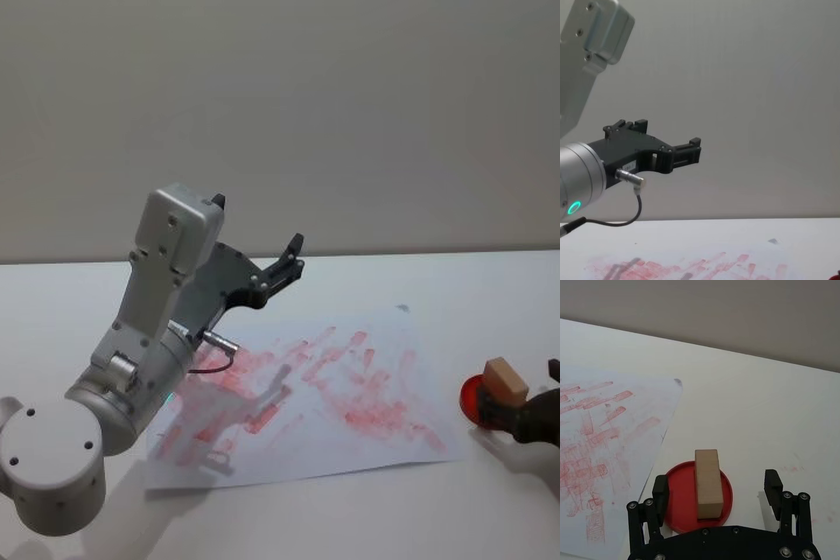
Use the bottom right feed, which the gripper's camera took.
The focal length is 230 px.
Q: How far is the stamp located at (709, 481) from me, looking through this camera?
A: 16.7 centimeters.
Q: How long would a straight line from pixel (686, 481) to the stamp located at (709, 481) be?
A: 3.7 centimeters.
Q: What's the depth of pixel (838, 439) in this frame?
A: 24.9 centimeters.
